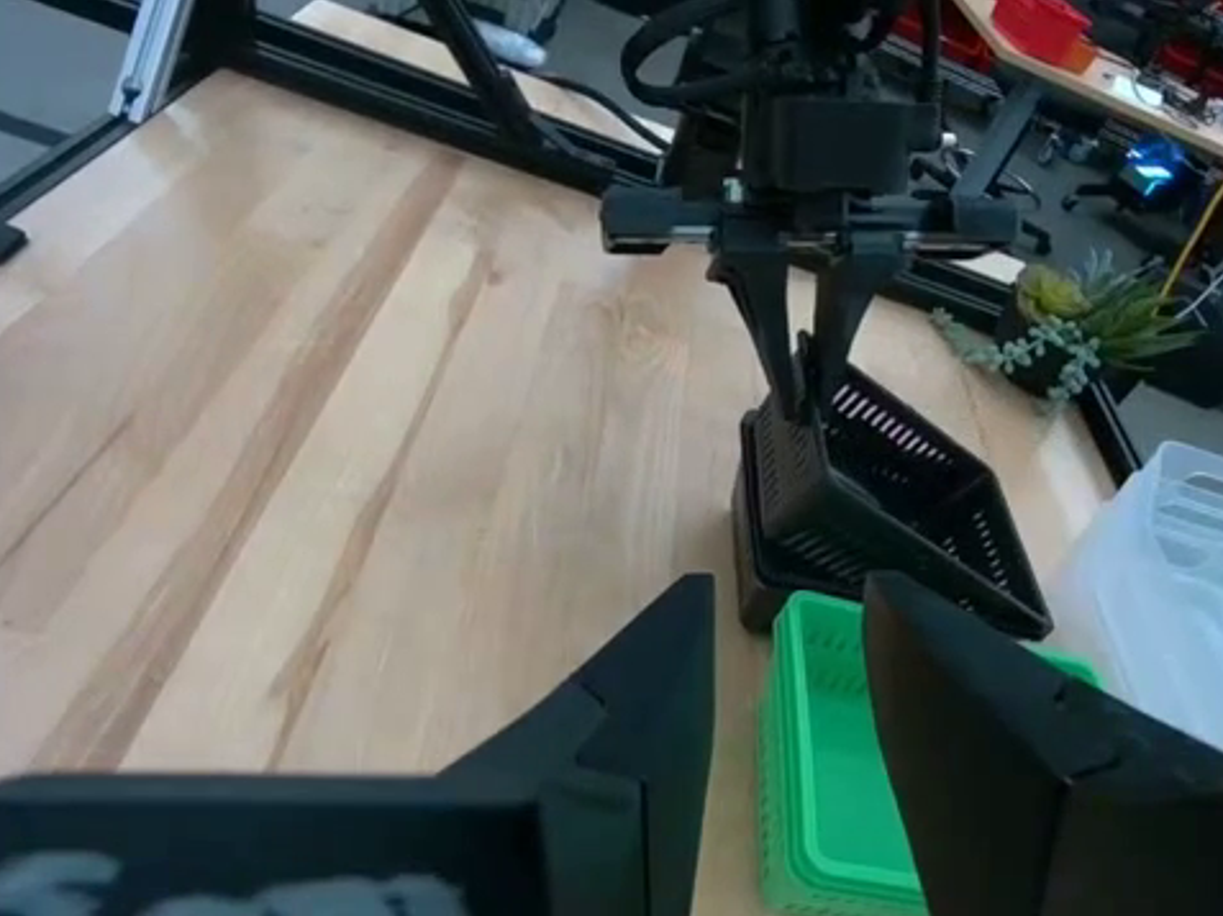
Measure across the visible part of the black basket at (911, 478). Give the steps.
Real size ≈ 17.7 cm
Opposite edges: (755, 414), (1049, 628)
Size in pixels = √((1049 − 755)² + (628 − 414)²) = 364 px
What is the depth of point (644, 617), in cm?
9.0
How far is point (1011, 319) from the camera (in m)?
0.667
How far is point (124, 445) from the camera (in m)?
0.357
